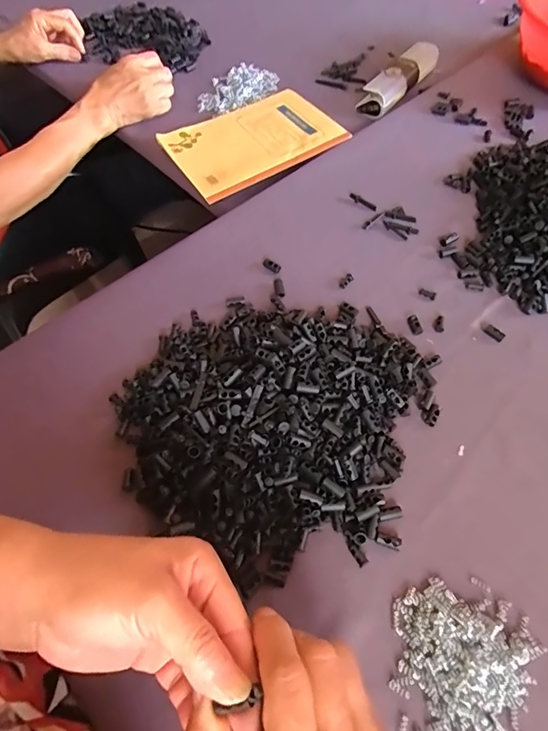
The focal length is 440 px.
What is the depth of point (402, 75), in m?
0.617
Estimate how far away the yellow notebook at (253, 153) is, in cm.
57.5
